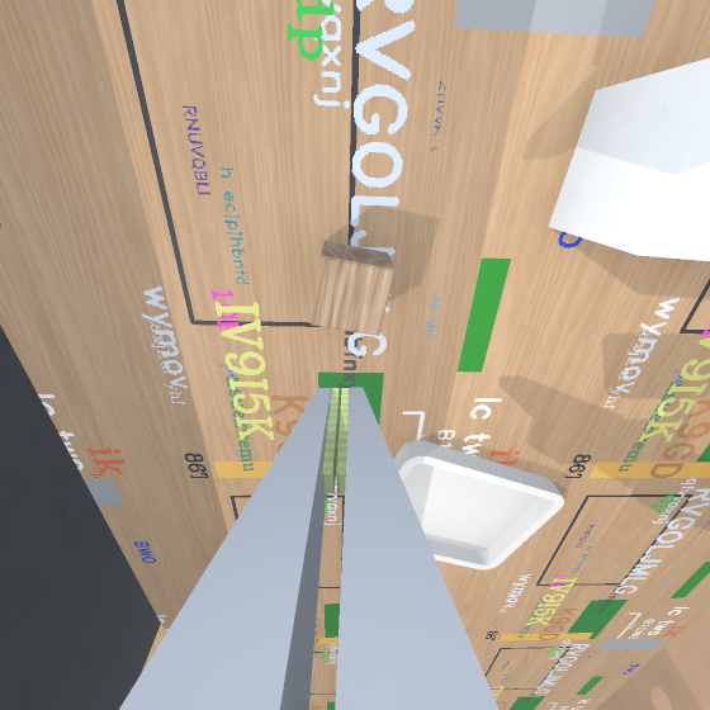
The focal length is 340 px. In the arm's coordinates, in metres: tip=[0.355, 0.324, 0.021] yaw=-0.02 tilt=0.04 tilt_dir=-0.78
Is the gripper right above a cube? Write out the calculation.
Cube: pixel (353, 288)
Where the gripper would land: (342, 297)
Gap right in the picture ~ 0.005 m
Gap up in the picture ~ 0.005 m
Picture right, in the arm's axes = (cos(yaw), sin(yaw)) = (cos(-0.02), sin(-0.02)) = (1.000, -0.020)
Picture up, in the arm's axes = (-sin(yaw), cos(yaw)) = (0.020, 1.000)
Move = gap right * picture right + gap up * picture up = 0.005 * (1.000, -0.020) + 0.005 * (0.020, 1.000) = (0.005, 0.005) m
New position = tip + move = (0.355, 0.324) + (0.005, 0.005) = (0.360, 0.329) m
Length of the move = sqrt(0.005**2 + 0.005**2) = 0.007 m
Lined up (within 0.02 m)? 0.007 < 0.02, so yes
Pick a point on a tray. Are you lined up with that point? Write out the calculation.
Tray: pixel (473, 506)
Where the gripper would land: (342, 297)
Gap right in the picture ~ 0.110 m
Gap up in the picture ~ -0.217 m
Picture right, in the arm's axes = (cos(yaw), sin(yaw)) = (cos(-0.02), sin(-0.02)) = (1.000, -0.020)
Picture up, in the arm's axes = (-sin(yaw), cos(yaw)) = (0.020, 1.000)
Move = gap right * picture right + gap up * picture up = 0.110 * (1.000, -0.020) + (-0.217) * (0.020, 1.000) = (0.106, -0.219) m
New position = tip + move = (0.355, 0.324) + (0.106, -0.219) = (0.461, 0.105) m
Length of the move = sqrt(0.106**2 + (-0.219)**2) = 0.243 m
Lined up (within 0.02 m)? 0.243 >= 0.02, so no
